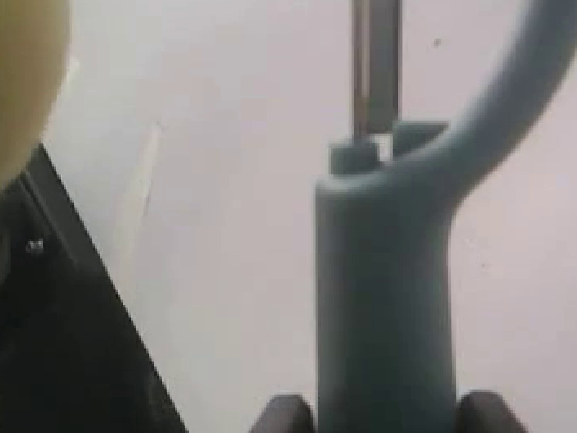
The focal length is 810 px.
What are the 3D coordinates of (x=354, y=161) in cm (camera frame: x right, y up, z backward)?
(0.9, 0.7, -10.7)

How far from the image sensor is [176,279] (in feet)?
1.191

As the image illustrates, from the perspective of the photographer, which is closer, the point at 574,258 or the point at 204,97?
the point at 574,258

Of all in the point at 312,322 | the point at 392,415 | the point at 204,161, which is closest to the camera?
the point at 392,415

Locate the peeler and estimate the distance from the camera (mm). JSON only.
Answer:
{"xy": [387, 379], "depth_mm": 103}

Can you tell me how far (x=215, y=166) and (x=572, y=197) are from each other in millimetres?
169

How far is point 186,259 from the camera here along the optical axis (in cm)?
36.1

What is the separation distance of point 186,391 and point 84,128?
0.539 feet

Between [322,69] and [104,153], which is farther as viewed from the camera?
[104,153]

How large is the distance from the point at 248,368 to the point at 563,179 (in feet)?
0.477

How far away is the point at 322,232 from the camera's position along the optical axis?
0.357 ft

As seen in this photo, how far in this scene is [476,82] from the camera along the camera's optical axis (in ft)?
0.889

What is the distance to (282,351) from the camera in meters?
0.309

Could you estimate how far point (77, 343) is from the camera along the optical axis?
40.0 cm

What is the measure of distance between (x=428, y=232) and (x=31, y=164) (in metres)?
0.372

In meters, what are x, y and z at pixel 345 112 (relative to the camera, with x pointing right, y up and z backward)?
(0.022, 0.040, -0.312)

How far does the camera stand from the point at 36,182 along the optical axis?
0.435 m

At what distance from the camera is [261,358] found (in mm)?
316
